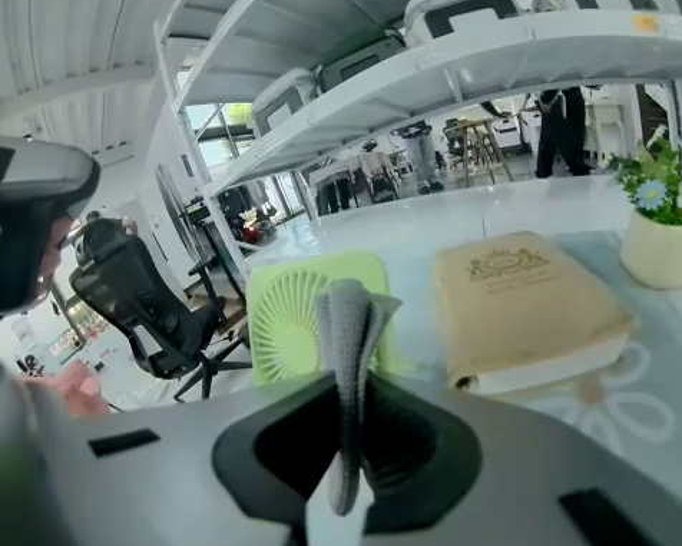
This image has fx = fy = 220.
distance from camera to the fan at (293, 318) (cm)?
Roughly 15.7 cm.
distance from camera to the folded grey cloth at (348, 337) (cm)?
Roughly 9.0 cm.
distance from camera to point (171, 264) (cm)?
Roughly 288.0 cm.
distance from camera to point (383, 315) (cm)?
Roughly 9.6 cm.
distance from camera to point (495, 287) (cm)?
Roughly 19.4 cm.
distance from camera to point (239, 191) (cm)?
Roughly 389.8 cm.
